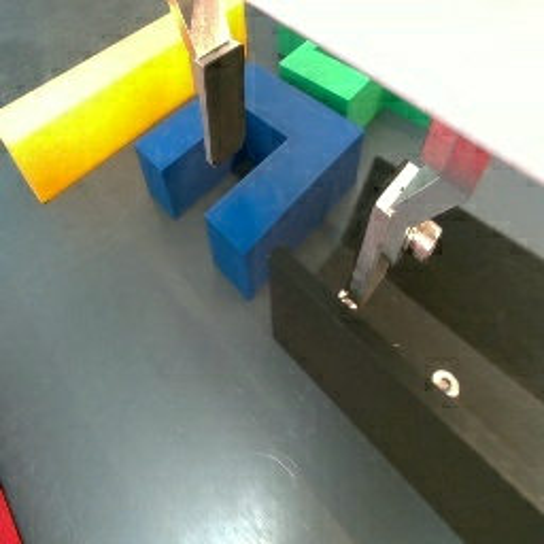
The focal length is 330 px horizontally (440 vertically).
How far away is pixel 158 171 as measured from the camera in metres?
0.193

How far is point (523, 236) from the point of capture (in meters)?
0.193

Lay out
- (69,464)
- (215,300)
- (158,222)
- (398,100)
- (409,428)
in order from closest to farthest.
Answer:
1. (409,428)
2. (69,464)
3. (215,300)
4. (158,222)
5. (398,100)

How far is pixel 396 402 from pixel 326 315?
0.032m

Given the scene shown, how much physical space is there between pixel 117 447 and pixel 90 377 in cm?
3.3

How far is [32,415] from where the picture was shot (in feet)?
0.516

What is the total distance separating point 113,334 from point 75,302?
0.031 metres

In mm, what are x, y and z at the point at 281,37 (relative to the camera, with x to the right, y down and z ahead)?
(14, -160, 296)

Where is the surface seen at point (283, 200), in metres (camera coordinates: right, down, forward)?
(0.009, -0.029, 0.174)

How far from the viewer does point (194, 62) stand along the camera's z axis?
151 mm

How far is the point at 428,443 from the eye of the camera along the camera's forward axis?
4.37 inches

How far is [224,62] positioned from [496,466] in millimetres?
153

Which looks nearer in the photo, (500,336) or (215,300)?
(500,336)

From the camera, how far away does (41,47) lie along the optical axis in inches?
11.19

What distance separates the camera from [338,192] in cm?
20.8

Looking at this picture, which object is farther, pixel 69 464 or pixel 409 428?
pixel 69 464

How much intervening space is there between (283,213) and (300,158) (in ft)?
0.111

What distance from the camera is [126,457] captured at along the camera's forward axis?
14.6 centimetres

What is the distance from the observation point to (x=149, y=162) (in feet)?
0.648

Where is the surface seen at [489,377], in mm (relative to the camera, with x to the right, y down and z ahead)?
(100, 35, 148)

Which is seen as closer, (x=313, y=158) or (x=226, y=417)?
(x=226, y=417)

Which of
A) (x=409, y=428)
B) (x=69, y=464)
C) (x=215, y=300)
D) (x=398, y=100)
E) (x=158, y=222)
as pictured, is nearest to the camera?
(x=409, y=428)

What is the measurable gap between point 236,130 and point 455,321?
131mm
